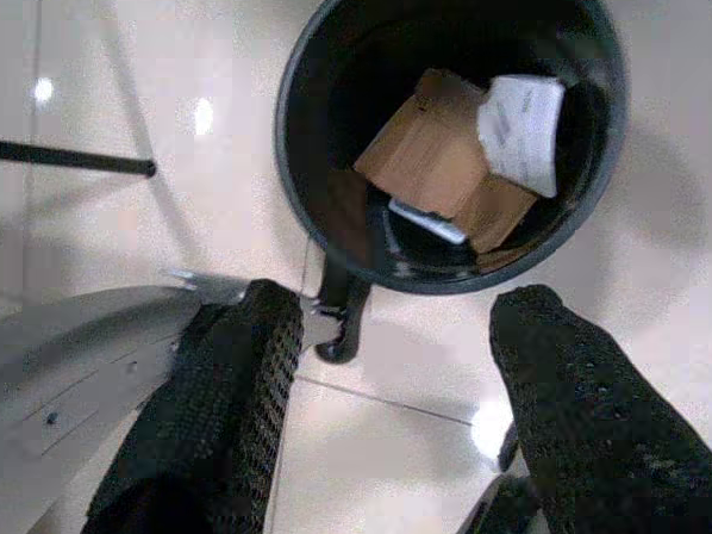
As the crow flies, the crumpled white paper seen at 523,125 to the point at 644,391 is 44.4cm.
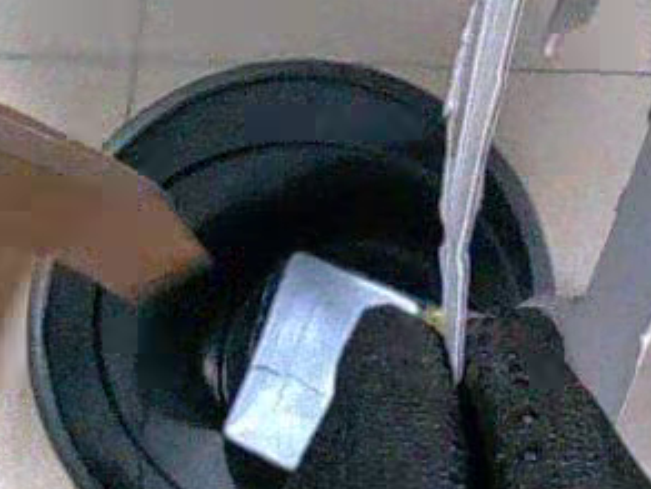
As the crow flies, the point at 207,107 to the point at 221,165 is 6.0cm.
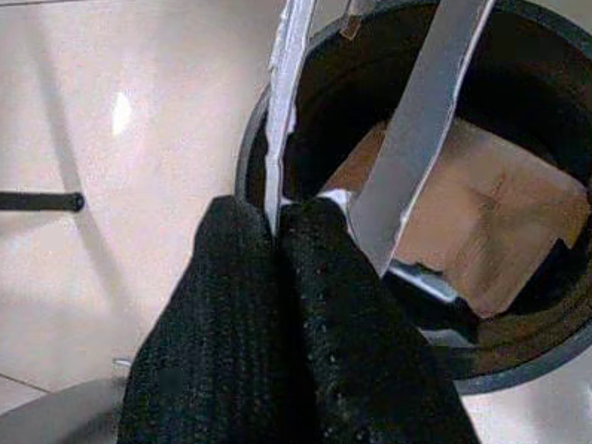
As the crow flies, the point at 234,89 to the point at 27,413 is 47.7cm.
